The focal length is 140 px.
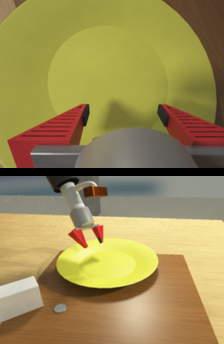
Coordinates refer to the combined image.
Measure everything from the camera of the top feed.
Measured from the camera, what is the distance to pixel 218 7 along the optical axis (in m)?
0.245

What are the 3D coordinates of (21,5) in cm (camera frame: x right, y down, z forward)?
(-10.2, -8.9, 15.3)

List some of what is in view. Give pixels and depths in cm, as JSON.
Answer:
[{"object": "plate", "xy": [99, 66], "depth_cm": 17.3}]

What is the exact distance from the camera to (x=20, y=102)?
140mm

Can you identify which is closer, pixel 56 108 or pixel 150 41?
pixel 56 108

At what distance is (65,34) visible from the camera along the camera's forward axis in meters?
0.173

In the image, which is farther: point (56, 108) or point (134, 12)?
point (134, 12)

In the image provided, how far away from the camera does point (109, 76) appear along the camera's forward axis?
173 mm

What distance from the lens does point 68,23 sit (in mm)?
174

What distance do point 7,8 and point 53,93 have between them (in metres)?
0.127

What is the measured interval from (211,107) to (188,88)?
0.113ft

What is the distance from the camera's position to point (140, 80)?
179 millimetres

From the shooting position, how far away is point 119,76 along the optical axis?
0.575ft

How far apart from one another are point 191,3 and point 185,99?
6.86 inches

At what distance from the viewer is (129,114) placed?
0.546ft

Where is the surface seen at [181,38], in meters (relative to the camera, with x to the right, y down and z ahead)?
(0.098, -0.063, 0.192)

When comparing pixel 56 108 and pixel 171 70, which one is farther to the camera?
pixel 171 70

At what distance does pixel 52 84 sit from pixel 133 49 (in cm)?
11.4
